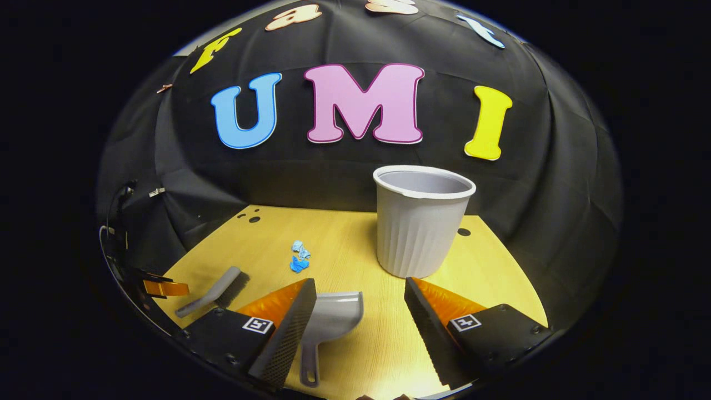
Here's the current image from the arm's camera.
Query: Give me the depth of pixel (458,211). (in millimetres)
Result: 283 millimetres
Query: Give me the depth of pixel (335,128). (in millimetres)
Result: 509 millimetres
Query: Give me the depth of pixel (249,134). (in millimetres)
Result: 522 millimetres
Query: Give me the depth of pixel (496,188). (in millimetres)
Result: 547 millimetres
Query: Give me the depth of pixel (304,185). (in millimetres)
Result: 656 millimetres
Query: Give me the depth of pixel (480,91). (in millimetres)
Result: 354 millimetres
